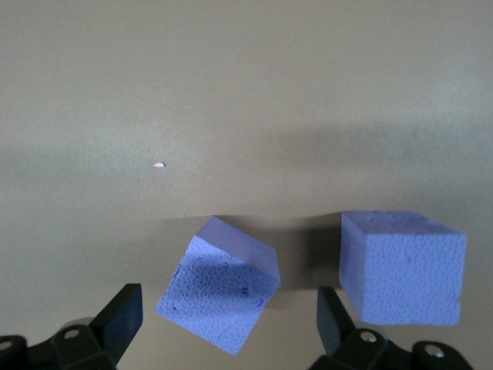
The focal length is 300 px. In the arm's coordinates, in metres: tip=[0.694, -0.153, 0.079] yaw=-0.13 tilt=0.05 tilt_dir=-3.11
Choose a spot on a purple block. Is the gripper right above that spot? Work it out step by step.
Purple block: pixel (401, 265)
Where the gripper would land: (233, 285)
Offset right in the image ~ 0.102 m
Offset up in the image ~ 0.012 m
Image right, in the arm's axes = (cos(yaw), sin(yaw)) = (cos(-0.13), sin(-0.13)) = (0.992, -0.130)
Image up, in the arm's axes = (-sin(yaw), cos(yaw)) = (0.130, 0.992)
Move = offset right * image right + offset up * image up = 0.102 * (0.992, -0.130) + 0.012 * (0.130, 0.992) = (0.103, -0.001) m
New position = tip + move = (0.694, -0.153) + (0.103, -0.001) = (0.797, -0.154) m
Distance to move = sqrt(0.103**2 + (-0.001)**2) = 0.103 m
Lined up (within 0.02 m)? 0.103 >= 0.02, so no
